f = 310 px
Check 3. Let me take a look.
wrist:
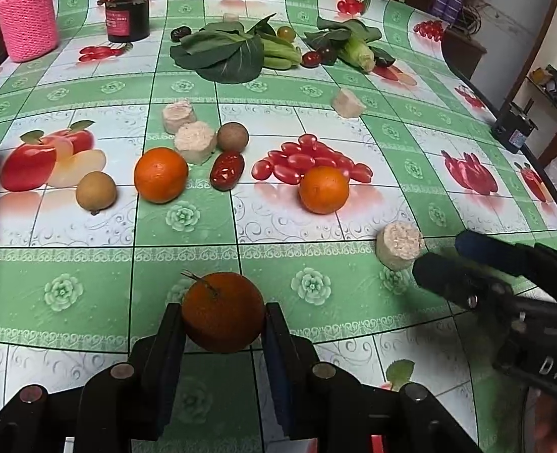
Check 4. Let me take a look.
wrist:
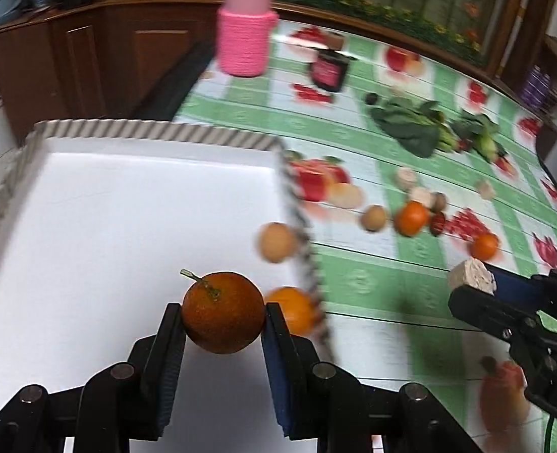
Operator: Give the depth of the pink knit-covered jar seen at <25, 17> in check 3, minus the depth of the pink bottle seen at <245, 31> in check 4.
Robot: -15.6cm
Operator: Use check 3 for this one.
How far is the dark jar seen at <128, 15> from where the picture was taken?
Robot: 27.6cm
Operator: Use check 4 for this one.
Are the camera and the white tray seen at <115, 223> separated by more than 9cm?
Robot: yes
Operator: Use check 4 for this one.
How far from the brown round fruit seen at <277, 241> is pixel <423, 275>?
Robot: 14.2cm
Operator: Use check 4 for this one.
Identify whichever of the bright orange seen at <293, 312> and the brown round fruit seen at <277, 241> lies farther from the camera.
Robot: the brown round fruit
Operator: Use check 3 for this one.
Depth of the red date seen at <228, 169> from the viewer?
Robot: 18.5cm
